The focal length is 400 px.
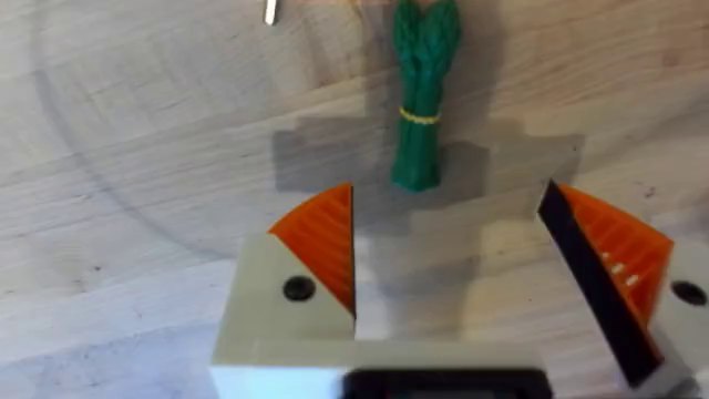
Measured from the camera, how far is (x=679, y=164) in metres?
0.24

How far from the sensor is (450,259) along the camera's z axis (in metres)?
0.27

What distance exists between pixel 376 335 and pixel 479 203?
119 mm

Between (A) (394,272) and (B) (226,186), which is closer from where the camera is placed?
(B) (226,186)

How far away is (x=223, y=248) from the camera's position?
10.10 inches

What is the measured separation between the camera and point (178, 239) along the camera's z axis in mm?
253

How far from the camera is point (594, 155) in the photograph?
9.42 inches

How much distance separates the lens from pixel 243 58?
0.696 ft

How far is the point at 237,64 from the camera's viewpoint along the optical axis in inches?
8.40

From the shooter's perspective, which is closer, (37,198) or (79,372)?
(37,198)

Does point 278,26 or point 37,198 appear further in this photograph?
point 37,198

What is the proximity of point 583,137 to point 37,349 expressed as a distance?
38.5 cm

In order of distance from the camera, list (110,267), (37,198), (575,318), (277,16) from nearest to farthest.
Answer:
(277,16)
(37,198)
(110,267)
(575,318)

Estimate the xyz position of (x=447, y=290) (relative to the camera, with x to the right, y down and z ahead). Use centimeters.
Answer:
(6.6, 6.0, 27.7)

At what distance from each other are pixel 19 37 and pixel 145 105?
0.213 ft

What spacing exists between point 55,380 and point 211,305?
0.14 m

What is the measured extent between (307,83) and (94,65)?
111 millimetres

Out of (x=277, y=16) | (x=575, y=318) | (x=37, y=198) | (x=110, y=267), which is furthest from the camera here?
(x=575, y=318)

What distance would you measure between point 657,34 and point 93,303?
37.1 cm

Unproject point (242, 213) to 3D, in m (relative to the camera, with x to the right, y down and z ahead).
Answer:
(-0.067, 0.006, 0.247)

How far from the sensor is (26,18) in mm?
195

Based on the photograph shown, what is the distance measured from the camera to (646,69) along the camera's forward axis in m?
0.22

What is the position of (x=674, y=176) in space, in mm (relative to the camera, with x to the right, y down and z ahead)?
(199, -17, 248)
